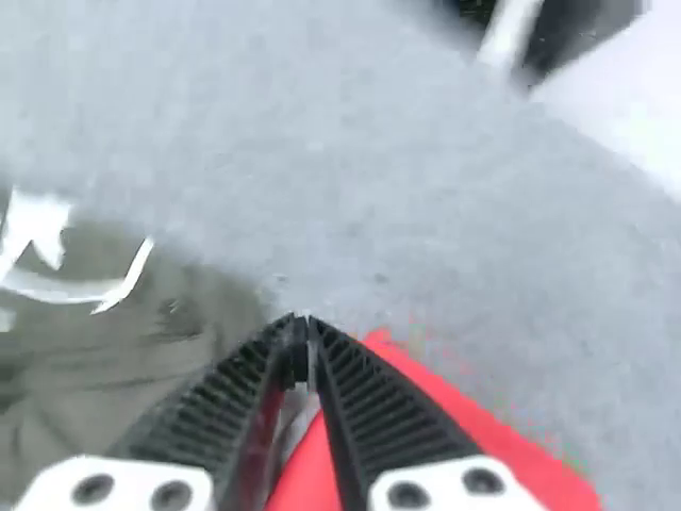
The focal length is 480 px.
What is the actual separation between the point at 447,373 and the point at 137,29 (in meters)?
0.264

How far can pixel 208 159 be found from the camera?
267 millimetres

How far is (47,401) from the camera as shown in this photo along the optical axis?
0.232 m

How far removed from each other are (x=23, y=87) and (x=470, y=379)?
0.295 metres

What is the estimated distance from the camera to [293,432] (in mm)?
260

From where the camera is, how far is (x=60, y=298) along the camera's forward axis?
0.239 m

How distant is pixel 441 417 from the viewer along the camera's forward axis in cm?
9.3

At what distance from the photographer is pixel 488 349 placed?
301 mm

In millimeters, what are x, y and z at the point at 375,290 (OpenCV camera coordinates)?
(24, 24, 285)

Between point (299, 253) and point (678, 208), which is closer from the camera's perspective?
point (299, 253)

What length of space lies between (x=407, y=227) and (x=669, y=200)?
0.209 meters

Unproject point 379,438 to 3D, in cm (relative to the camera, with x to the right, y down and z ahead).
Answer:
(0.8, 3.4, 8.8)

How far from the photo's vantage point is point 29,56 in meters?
0.250

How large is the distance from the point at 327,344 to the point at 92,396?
0.544 feet

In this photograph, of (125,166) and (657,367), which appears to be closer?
(125,166)

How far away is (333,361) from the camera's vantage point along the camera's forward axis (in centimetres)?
11.7

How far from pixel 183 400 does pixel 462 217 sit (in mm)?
244

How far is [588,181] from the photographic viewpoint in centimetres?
33.5

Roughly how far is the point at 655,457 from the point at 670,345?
0.077 meters

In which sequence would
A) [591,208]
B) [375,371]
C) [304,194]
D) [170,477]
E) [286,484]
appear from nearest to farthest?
1. [170,477]
2. [375,371]
3. [286,484]
4. [304,194]
5. [591,208]

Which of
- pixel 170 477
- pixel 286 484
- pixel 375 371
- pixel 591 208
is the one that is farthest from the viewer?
pixel 591 208

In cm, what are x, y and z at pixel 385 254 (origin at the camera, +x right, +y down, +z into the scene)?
(3.1, 0.3, 28.9)

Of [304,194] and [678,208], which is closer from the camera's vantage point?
[304,194]
